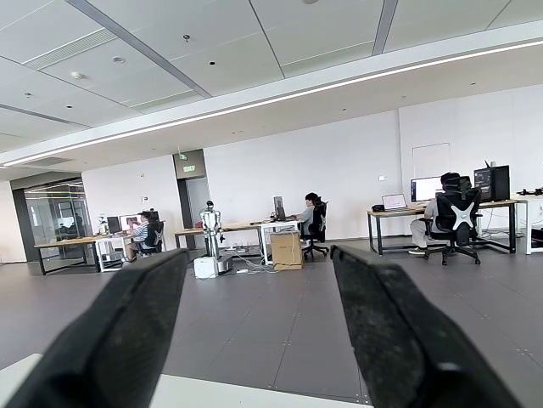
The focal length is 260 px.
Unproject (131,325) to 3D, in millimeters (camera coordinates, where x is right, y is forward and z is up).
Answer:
(-33, 63, -24)

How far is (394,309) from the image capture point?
6.2cm

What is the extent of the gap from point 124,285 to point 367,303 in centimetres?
6.6

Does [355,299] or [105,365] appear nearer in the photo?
[105,365]

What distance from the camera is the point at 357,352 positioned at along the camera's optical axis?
0.083m

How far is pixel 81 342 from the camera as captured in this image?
5.4 cm

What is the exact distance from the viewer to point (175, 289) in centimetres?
8.6

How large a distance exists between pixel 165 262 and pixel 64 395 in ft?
0.127

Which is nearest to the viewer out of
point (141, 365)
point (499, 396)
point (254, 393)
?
point (499, 396)

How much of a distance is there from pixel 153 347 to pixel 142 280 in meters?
0.019

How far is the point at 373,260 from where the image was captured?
0.074 meters

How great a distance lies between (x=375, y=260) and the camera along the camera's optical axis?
0.074 m

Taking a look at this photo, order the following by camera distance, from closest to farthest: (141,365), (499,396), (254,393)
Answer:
(499,396) → (141,365) → (254,393)

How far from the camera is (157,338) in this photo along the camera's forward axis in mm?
74

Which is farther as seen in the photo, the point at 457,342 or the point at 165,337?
the point at 165,337

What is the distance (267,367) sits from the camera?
1.511 m

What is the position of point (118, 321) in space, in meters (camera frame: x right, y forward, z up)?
(-0.034, 0.059, -0.022)

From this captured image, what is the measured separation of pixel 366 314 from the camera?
0.244 feet

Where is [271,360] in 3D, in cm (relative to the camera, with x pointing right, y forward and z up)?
(2.9, 156.5, -81.5)

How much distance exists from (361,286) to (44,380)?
0.077 metres

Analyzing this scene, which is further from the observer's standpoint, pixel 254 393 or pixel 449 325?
pixel 254 393

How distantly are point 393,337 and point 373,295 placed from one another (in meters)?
0.011

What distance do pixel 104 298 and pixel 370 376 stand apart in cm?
7.5
